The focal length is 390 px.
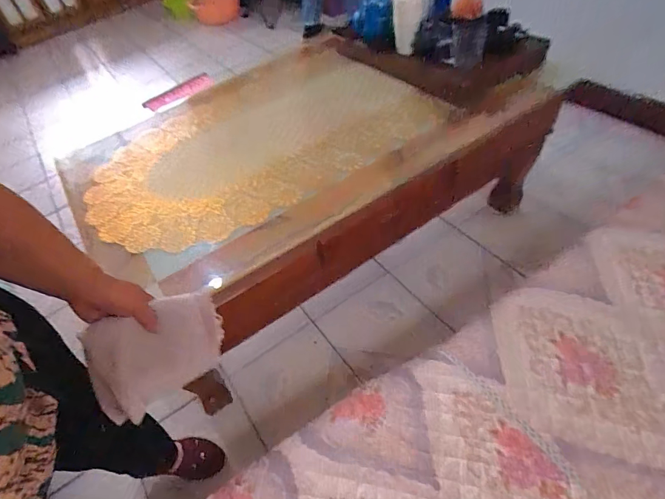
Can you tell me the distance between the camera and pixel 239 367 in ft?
3.561

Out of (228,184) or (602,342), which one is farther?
(228,184)

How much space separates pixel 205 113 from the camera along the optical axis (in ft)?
3.635

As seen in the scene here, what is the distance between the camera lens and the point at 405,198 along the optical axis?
874 mm

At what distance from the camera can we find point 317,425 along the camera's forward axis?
0.658m

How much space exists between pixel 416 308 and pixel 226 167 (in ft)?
2.180

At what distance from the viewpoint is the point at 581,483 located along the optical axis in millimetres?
591

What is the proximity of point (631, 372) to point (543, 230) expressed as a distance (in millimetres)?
775

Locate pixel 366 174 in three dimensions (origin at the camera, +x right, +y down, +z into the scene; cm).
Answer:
(7.0, -16.7, 89.2)

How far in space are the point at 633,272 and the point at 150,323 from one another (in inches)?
33.47

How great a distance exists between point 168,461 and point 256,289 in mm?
520

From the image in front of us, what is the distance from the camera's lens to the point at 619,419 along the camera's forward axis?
639 millimetres

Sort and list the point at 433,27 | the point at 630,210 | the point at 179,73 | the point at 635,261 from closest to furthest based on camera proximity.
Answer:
the point at 635,261
the point at 630,210
the point at 433,27
the point at 179,73

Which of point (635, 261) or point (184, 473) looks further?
point (184, 473)

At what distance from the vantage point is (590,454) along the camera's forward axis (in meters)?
0.615

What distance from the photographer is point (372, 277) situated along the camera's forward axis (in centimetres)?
125.1

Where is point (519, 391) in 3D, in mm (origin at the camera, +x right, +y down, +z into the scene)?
(297, 230, 671)

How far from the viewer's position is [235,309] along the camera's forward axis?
32.02 inches

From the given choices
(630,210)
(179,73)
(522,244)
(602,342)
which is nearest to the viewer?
(602,342)

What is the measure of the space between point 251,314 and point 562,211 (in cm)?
106.2

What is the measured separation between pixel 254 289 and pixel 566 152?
1537 millimetres

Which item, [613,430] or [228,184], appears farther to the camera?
[228,184]

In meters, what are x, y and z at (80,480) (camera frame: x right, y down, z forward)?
(-0.596, 0.544, 0.872)
